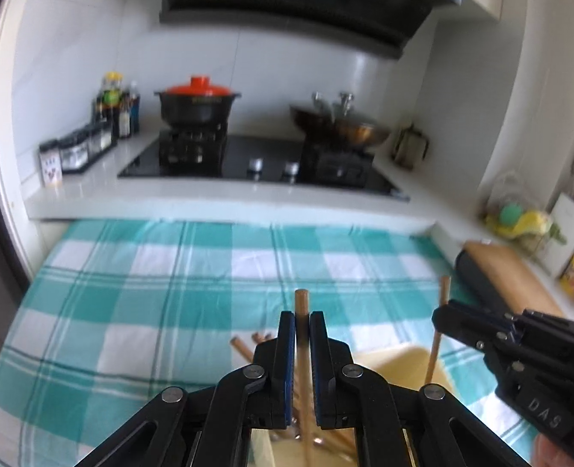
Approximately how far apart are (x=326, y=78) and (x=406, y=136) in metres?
0.40

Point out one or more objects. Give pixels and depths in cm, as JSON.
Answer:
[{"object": "pale yellow bin", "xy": [404, 356], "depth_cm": 20.3}, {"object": "checked cloth", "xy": [152, 294], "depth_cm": 34.6}]

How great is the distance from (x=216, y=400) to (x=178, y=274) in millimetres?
362

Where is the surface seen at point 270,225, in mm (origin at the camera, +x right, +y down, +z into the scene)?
(-34, -17, 539)

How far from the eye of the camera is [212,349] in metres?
0.30

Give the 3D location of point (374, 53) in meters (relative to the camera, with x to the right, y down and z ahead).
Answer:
(0.335, -0.733, 0.841)

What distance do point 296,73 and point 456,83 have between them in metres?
0.61

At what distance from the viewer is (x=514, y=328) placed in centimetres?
10.5

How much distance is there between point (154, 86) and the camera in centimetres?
79.6

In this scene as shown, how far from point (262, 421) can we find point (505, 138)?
0.93m

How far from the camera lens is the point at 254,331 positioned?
0.33m

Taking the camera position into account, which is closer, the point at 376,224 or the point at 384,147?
the point at 376,224

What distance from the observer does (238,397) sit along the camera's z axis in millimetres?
63

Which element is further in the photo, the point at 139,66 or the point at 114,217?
the point at 139,66

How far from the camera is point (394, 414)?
0.05 meters

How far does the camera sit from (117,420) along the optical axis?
0.19m

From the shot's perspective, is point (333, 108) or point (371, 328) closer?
point (371, 328)

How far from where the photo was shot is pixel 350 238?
557 millimetres
